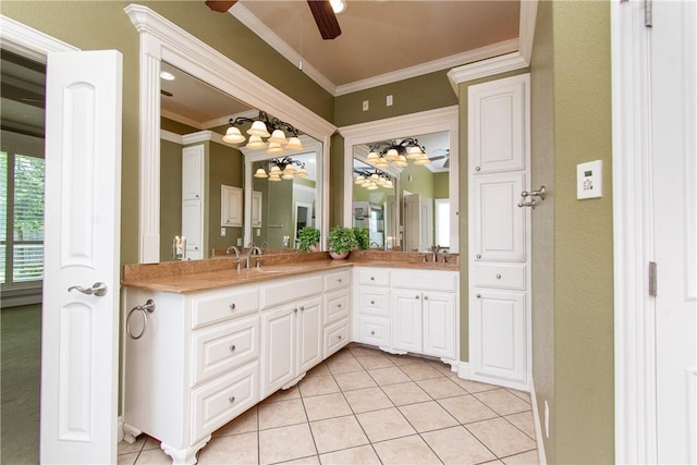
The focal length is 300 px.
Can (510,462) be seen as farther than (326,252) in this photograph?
No

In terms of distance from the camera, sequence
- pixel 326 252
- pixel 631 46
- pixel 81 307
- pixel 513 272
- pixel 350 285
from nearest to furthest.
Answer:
pixel 631 46 < pixel 81 307 < pixel 513 272 < pixel 350 285 < pixel 326 252

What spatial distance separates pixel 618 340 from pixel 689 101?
72 centimetres

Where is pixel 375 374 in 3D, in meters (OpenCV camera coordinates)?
(0.22, 1.18, 2.46)

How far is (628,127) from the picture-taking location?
2.92ft

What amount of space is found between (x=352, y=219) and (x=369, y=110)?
1297 mm

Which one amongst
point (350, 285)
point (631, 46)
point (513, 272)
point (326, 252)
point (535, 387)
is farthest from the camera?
point (326, 252)

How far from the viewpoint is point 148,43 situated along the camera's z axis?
69.3 inches

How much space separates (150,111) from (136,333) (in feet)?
4.24

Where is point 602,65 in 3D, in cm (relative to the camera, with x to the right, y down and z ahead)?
(82, -54, 96)

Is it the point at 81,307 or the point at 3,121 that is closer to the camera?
the point at 81,307

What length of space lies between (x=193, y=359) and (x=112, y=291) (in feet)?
1.62

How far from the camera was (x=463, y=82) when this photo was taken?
2402 millimetres

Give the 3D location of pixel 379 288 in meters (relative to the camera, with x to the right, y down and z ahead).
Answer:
(0.29, 0.53, 2.81)

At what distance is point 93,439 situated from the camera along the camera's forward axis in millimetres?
1391

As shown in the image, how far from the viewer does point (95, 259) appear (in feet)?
4.55

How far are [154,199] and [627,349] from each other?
2286 millimetres

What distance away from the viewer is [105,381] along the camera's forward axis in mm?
1393

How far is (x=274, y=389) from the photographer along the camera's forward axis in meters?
1.96

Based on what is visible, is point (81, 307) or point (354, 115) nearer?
point (81, 307)

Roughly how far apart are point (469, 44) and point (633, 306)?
9.31 ft

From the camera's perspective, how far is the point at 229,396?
1640 mm

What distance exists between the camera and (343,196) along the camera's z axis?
11.8ft
